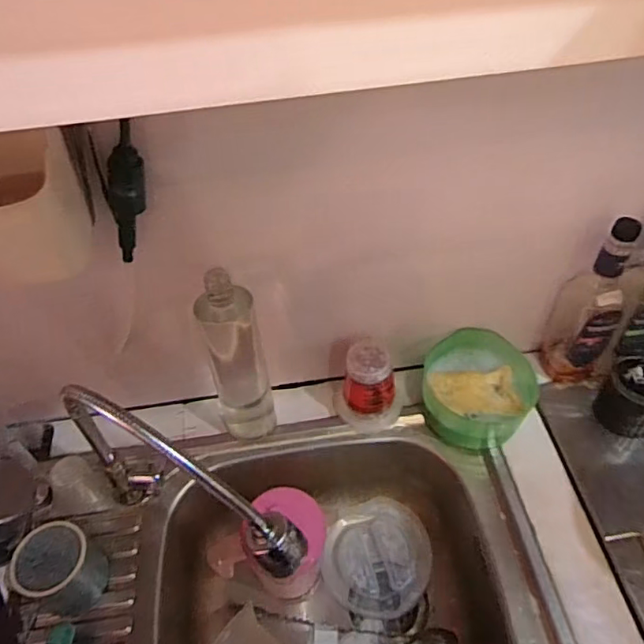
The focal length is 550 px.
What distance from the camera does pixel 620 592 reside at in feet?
2.080

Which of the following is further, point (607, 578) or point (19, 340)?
point (19, 340)

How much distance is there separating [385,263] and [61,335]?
44.6 cm

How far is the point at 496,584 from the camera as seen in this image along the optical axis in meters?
0.650

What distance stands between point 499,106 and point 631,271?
27.9cm

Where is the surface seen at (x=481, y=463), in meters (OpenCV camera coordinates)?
(0.215, 0.192, 0.744)

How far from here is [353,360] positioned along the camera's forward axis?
0.728 meters

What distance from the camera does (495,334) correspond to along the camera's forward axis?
2.656 ft

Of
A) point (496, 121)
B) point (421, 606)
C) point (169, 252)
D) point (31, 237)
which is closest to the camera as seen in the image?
point (31, 237)

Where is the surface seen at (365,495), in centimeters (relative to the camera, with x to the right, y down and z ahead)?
(6.7, 27.0, 85.6)

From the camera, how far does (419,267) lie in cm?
76.8

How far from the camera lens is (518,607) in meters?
0.629

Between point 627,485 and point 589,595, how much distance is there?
0.528ft

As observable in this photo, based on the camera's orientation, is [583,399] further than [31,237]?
Yes

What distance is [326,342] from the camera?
2.611ft

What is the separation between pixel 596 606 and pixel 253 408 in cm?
47.6

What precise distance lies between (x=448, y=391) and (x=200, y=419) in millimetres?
372

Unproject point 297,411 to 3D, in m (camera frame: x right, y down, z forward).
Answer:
(-0.036, 0.131, 0.805)

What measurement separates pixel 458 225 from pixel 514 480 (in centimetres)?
34.9

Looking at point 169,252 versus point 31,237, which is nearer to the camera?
point 31,237

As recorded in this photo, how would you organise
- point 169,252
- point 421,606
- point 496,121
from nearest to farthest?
point 169,252 → point 496,121 → point 421,606

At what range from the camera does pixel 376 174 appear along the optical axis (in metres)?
0.698

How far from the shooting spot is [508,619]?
0.626m
